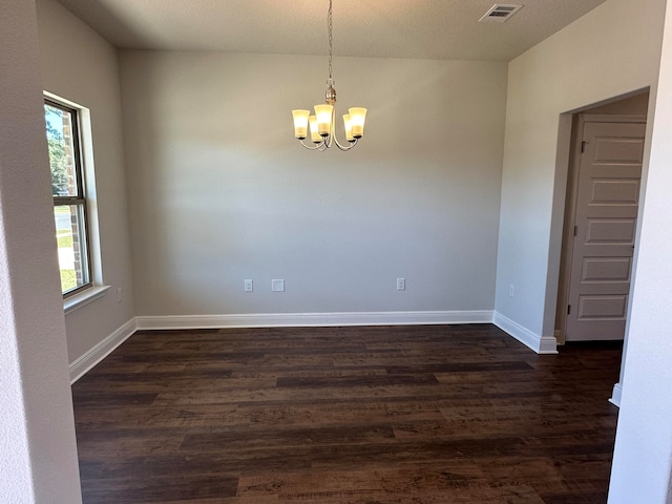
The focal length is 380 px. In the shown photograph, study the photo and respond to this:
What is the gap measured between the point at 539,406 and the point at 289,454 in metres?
1.74

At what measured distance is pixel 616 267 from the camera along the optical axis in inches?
142

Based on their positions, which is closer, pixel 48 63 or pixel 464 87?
pixel 48 63

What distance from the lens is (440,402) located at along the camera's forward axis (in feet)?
8.64

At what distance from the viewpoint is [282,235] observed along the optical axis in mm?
3969

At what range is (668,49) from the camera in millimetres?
1071

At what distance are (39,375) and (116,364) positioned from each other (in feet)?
8.59

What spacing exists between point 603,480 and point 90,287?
152 inches

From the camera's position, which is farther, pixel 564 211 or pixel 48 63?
pixel 564 211

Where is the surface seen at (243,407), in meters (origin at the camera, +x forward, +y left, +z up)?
(2.55, 0.63, -1.06)

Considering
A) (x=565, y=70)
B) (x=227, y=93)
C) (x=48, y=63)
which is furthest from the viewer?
(x=227, y=93)

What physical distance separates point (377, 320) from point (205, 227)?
6.89 ft

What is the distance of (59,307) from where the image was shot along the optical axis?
1.01m

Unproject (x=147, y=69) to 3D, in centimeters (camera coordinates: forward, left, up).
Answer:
(364, 182, 176)

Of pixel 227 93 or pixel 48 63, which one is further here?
pixel 227 93

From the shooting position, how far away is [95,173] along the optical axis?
10.5 feet

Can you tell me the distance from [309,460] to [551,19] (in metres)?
3.57

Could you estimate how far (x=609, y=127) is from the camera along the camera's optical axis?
339 cm

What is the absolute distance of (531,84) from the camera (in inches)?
139

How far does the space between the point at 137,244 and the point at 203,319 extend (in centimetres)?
103

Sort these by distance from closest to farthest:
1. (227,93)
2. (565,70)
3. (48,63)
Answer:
(48,63), (565,70), (227,93)

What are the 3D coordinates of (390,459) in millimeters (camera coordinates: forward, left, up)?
(2070, -297, -1140)

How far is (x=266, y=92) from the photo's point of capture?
3.74 meters
